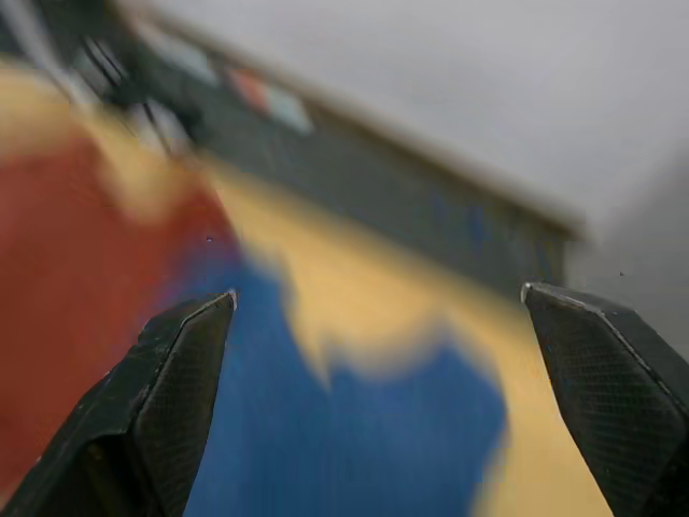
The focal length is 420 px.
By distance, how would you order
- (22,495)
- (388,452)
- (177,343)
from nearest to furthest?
(22,495)
(177,343)
(388,452)

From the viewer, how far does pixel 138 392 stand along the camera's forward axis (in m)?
0.061

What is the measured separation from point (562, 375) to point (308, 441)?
122mm

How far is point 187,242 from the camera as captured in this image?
0.221m

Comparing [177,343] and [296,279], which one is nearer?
[177,343]

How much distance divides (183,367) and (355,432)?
127 mm

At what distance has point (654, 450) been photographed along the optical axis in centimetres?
6.1

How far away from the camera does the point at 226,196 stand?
0.788ft

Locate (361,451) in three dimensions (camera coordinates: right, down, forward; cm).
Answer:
(0.7, 8.3, 17.8)

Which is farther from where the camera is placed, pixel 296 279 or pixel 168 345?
pixel 296 279

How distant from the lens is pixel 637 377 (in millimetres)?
64

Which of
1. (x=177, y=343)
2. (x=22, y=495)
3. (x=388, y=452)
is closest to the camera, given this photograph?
(x=22, y=495)

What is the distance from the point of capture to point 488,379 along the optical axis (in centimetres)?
19.5

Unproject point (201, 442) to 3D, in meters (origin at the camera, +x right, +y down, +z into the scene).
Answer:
(-0.028, 0.037, 0.083)

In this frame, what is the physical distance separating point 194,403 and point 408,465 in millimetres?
128

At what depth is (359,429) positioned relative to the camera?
0.600 feet

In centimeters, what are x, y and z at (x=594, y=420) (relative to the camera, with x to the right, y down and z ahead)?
(4.6, 3.0, 7.5)

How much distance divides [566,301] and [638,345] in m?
0.021

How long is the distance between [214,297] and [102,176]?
0.188 m

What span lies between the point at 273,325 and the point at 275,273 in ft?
0.096

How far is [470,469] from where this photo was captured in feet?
0.576

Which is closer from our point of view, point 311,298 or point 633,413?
point 633,413

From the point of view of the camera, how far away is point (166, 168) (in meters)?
0.248
